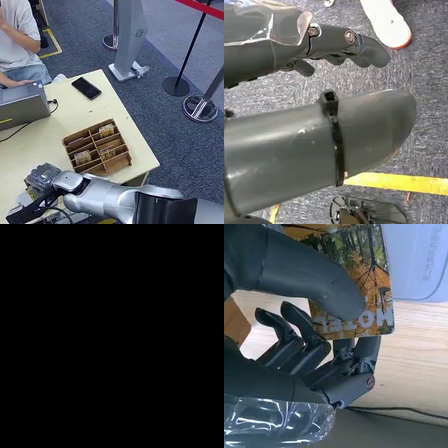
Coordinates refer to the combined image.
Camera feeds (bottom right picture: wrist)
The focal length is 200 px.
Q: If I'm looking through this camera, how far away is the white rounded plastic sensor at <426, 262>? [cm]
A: 12.6 cm
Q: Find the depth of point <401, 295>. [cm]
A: 14.7 cm
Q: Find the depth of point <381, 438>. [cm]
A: 35.7 cm
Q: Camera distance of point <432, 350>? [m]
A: 0.231 m
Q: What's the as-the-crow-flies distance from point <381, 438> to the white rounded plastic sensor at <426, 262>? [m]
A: 0.331 m
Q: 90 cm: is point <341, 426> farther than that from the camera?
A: no
